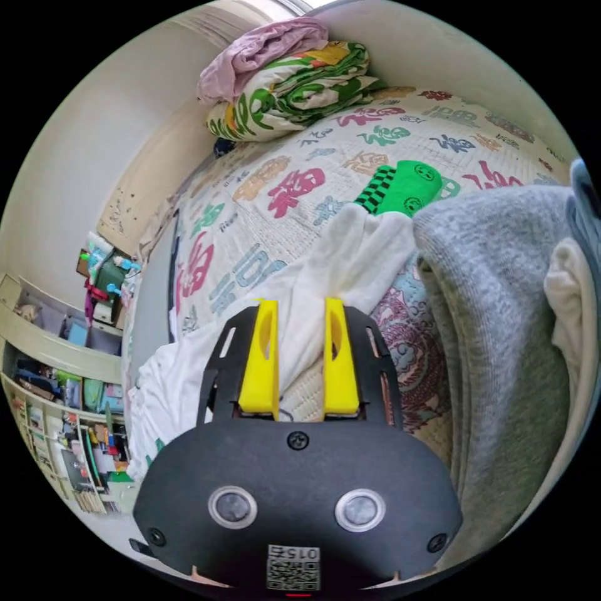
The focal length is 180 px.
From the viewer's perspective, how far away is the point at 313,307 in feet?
1.466

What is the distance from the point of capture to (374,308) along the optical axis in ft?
1.248

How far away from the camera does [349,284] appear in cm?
41.1

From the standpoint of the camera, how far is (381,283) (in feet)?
1.197

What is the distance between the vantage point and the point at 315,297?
17.86 inches

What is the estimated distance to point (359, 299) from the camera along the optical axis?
38.2cm
